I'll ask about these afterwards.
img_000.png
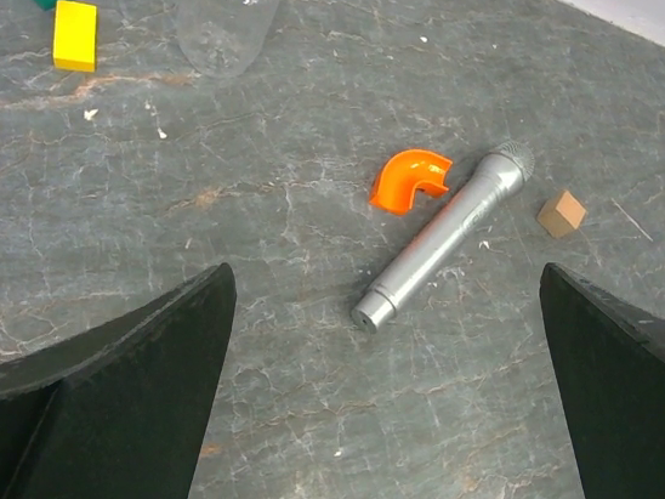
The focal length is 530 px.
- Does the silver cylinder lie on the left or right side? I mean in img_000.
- right
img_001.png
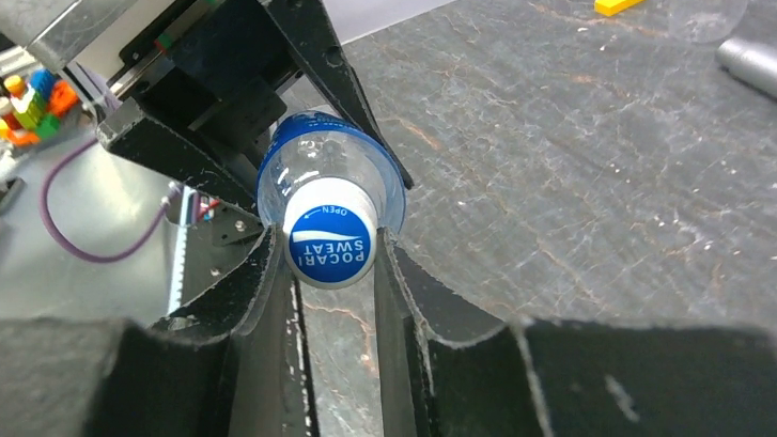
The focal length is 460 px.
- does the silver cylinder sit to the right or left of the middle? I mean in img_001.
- right
